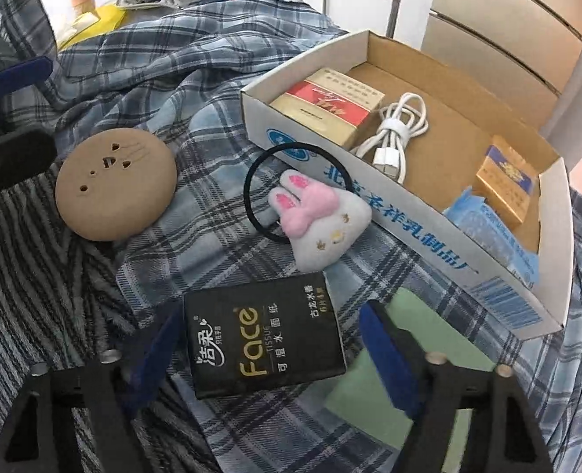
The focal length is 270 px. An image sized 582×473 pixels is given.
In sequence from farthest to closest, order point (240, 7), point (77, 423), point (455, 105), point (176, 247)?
point (240, 7)
point (455, 105)
point (176, 247)
point (77, 423)

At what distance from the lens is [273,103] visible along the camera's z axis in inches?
6.22

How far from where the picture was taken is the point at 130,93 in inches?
7.01

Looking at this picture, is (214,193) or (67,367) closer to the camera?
(67,367)

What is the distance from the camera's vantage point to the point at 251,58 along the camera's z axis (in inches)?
8.54

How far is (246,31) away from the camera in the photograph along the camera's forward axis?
230 millimetres

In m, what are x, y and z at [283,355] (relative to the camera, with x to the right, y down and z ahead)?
(-0.002, 0.047, 0.098)

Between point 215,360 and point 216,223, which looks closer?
point 215,360

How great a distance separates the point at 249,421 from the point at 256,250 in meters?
0.087

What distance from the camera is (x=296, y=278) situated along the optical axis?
11.5 centimetres

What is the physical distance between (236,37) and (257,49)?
0.028 meters

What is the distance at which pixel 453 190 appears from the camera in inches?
6.59

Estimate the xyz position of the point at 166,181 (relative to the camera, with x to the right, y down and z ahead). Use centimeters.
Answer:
(-7.1, -3.1, 14.1)

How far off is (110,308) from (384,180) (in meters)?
0.142

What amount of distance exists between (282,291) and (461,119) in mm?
238

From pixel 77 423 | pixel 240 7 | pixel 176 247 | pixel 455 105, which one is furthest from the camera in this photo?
pixel 240 7

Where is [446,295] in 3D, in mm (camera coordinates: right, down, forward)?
(91, 34, 136)

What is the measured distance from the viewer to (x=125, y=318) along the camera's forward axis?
0.104m

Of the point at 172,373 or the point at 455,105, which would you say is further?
the point at 455,105

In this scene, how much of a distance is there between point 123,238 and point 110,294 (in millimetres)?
34

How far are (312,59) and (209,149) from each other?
0.105m

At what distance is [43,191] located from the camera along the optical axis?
0.108 metres

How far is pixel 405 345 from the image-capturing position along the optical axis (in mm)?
79
